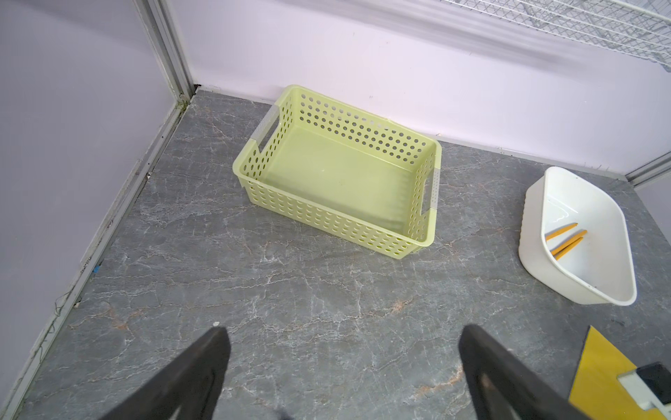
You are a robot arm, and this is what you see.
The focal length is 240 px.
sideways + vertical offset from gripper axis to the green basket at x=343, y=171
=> Move the gripper 0.5 in to the right and 2.4 in down.
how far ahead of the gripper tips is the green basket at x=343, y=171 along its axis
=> 14.9 in in the pointing direction.
